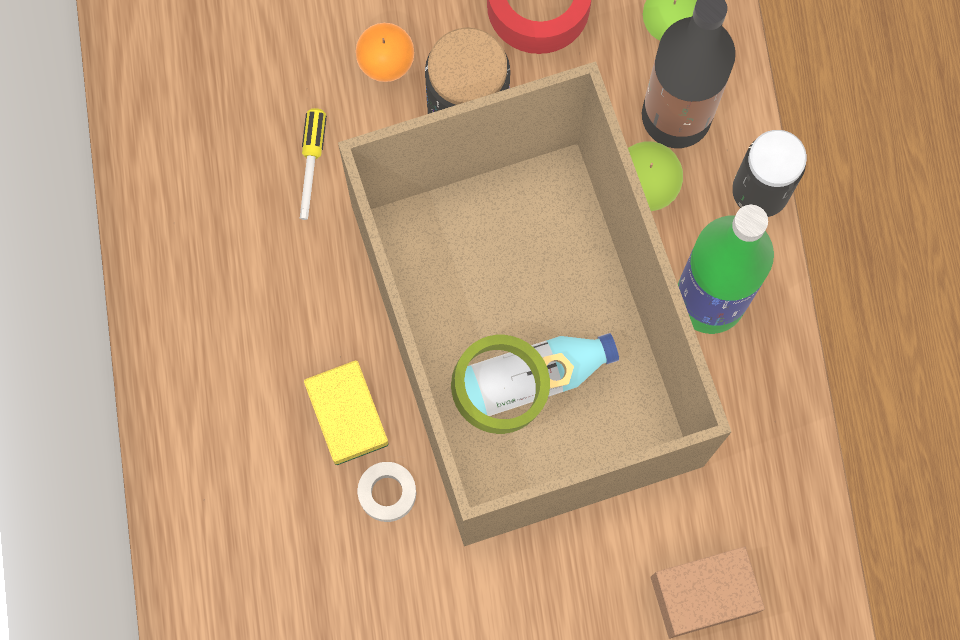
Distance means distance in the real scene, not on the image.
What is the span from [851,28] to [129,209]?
1.346 metres

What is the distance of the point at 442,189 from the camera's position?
2.031m

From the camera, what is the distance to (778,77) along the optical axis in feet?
9.555

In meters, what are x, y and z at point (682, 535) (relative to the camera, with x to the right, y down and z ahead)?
(0.207, 0.221, 1.954)

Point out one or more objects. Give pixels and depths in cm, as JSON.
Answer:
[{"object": "jar", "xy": [770, 171], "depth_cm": 191.2}, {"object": "screwdriver", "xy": [311, 152], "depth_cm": 202.2}]

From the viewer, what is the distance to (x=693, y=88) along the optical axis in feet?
6.115

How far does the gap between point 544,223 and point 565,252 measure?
39mm

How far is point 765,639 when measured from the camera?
193.1cm

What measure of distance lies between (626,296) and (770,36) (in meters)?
1.049

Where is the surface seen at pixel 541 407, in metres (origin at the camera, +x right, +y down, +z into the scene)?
(0.061, 0.086, 1.880)

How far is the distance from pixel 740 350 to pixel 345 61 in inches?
20.72

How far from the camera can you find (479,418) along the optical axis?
186.7 centimetres

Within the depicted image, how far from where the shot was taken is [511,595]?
1939 millimetres

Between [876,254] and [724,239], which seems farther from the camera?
[876,254]

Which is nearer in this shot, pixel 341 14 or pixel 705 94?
pixel 705 94

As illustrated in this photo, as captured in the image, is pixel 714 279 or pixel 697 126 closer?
pixel 714 279

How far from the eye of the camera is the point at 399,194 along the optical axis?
200.9 centimetres

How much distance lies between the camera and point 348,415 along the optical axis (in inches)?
76.76
